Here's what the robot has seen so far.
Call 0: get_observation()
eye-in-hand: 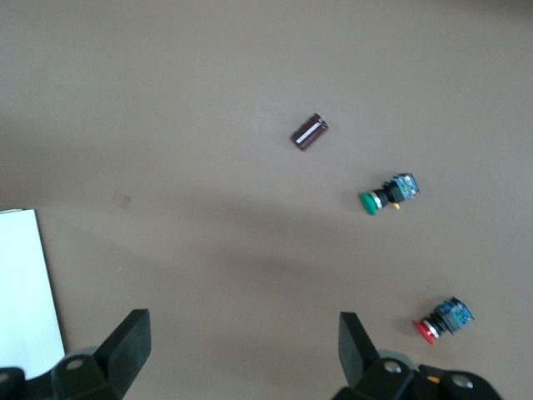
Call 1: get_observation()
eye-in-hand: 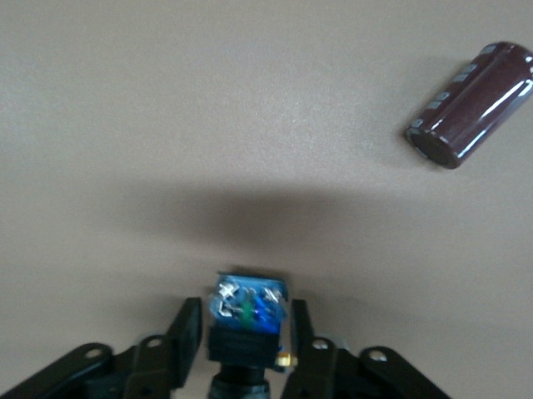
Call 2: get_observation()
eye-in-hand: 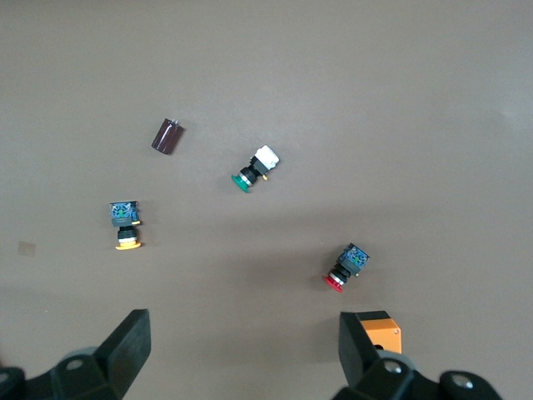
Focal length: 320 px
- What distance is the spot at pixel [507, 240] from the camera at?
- Estimated at 0.546 metres.
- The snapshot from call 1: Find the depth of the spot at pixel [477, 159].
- Looks like 0.164 metres.
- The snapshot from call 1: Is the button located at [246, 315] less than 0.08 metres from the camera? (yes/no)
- No.
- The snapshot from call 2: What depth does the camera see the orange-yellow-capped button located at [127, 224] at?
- 0.522 metres or so.
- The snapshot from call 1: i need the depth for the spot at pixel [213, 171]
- Looks like 0.174 metres.
